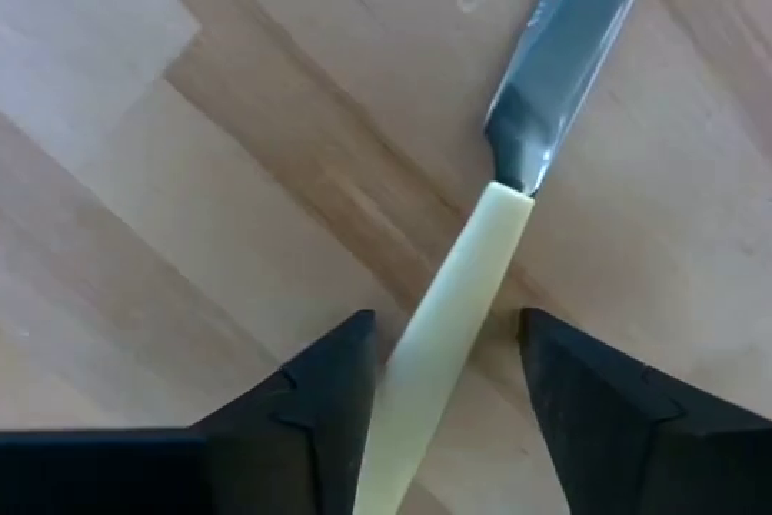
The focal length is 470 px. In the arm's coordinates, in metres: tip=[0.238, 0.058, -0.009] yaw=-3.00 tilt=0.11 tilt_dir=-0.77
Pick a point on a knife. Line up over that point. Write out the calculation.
Knife: pixel (463, 291)
Where the gripper would land: (460, 334)
Error right in the picture: about 0.000 m
Error up in the picture: about 0.013 m
Picture right, in the arm's axes = (cos(yaw), sin(yaw)) = (cos(-3.00), sin(-3.00)) = (-0.990, -0.141)
Picture up, in the arm's axes = (-sin(yaw), cos(yaw)) = (0.141, -0.990)
Move = error right * picture right + error up * picture up = 0.000 * (-0.990, -0.141) + 0.013 * (0.141, -0.990) = (0.002, -0.013) m
Goal = tip + move = (0.238, 0.058) + (0.002, -0.013) = (0.240, 0.045) m
Length of the move = sqrt(0.002^2 + (-0.013)^2) = 0.013 m
Lined up before moving (within 0.02 m)? 0.013 < 0.02, so yes
